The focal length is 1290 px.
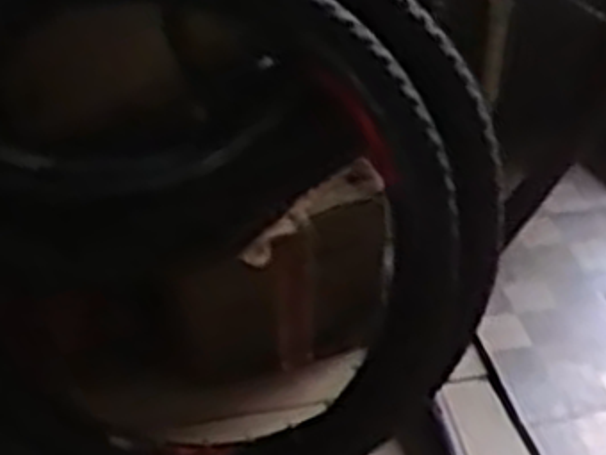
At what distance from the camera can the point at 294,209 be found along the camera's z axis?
1573 mm

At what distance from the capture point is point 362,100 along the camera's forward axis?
1359mm

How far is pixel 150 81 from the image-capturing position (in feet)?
4.41

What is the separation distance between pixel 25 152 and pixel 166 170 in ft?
0.49

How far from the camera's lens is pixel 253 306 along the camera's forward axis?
1.51m

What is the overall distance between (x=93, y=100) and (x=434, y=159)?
0.36 metres

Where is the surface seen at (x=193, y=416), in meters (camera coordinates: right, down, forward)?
(-0.136, 0.234, 1.602)

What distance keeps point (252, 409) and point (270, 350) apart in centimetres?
9.4

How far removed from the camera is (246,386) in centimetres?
160.8

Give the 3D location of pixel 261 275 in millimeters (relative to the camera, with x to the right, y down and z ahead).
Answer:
(-48, 56, 1493)

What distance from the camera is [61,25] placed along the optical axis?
127.8 centimetres

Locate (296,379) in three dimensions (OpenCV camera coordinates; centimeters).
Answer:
(-0.8, 19.2, 163.2)

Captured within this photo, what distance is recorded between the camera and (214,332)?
1521mm

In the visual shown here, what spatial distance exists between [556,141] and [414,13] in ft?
1.34

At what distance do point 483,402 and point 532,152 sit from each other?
32.5 centimetres

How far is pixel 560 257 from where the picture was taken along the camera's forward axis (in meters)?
1.92

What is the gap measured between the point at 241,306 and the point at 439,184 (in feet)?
0.93

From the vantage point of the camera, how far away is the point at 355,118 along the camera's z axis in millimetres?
1370
